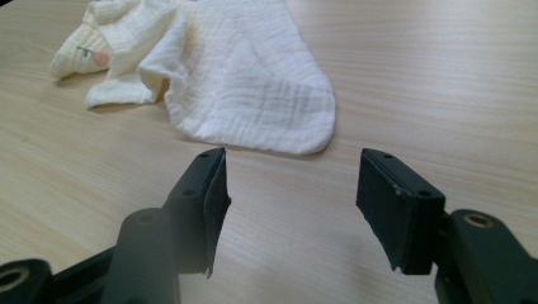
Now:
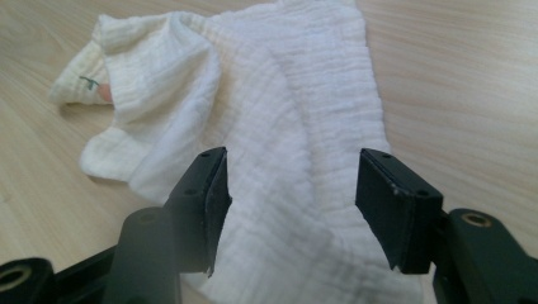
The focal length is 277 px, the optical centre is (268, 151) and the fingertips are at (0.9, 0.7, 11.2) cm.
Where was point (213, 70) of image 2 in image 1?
[182, 18]
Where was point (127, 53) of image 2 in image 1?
[115, 24]
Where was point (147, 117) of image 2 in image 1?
[135, 66]
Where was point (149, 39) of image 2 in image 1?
[129, 14]
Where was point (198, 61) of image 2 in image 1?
[170, 18]
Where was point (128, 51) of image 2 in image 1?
[115, 22]
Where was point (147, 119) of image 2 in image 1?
[135, 70]
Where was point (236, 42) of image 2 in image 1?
[194, 7]
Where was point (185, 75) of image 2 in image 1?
[162, 28]
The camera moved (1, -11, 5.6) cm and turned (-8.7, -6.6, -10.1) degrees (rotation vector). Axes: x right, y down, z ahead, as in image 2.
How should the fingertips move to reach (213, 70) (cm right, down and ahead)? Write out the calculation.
In image 1: (182, 18)
Lens distortion: small
Without the rotation = (182, 18) rotated by (8.7, 6.6, 10.1) degrees = (239, -45)
Parallax in y = -45 - 70 = -115 px
Pixels from centre = -45 - 151 = -196 px
Depth = (focal length * move down - pixels from centre * move ahead) / parallax = (277 * (-11) - (-196) * 5.6) / (-115) = (-3047 - (-1097.6)) / (-115) = -1949.4 / (-115) = 17.0 cm
Right of the camera = (x - centre x) * depth / focal length = (213 - 268) * 17.0 / 277 = -3.4 cm
Down from the camera = (y - centre y) * depth / focal length = (70 - 151) * 17.0 / 277 = -5.0 cm
From the fingertips = (right, down, depth) - fingertips = (-3.4, -5.0, 17.0) - (0.9, 0.7, 11.2) = (-4.3, -5.7, 5.8) cm
Between the fingers? no
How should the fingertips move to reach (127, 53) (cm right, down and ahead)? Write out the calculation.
In image 1: (115, 24)
Lens distortion: small
Without the rotation = (115, 24) rotated by (8.7, 6.6, 10.1) degrees = (171, -46)
Parallax in y = -46 - 53 = -99 px
Pixels from centre = -46 - 151 = -197 px
Depth = (focal length * move down - pixels from centre * move ahead) / parallax = (277 * (-11) - (-197) * 5.6) / (-99) = (-3047 - (-1103.2)) / (-99) = -1943.8 / (-99) = 19.6 cm
Right of the camera = (x - centre x) * depth / focal length = (127 - 268) * 19.6 / 277 = -10.0 cm
Down from the camera = (y - centre y) * depth / focal length = (53 - 151) * 19.6 / 277 = -6.9 cm
From the fingertips = (right, down, depth) - fingertips = (-10.0, -6.9, 19.6) - (0.9, 0.7, 11.2) = (-10.9, -7.6, 8.4) cm
Between the fingers? no
